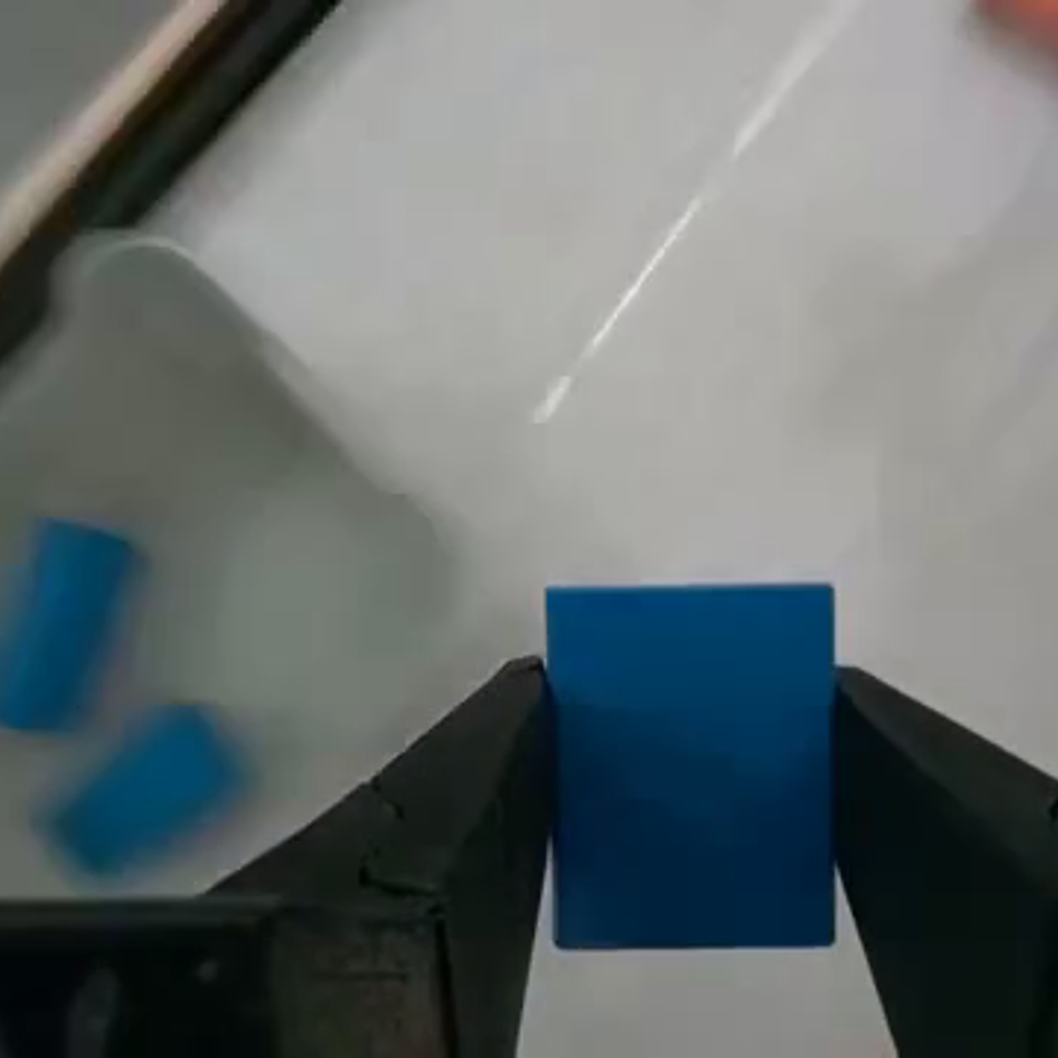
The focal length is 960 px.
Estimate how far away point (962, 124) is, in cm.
36.7
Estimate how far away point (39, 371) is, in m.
0.313
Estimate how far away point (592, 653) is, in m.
0.096
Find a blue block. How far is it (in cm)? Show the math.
Position in the image: (689, 665)
Opposite edges: (690, 589), (690, 947)
Size in the image = 947 - 589 = 358 px
Real size ≈ 3.7 cm
Depth = focal length * real size / size in the image = 960 * 3.7 / 358 = 9.9 cm
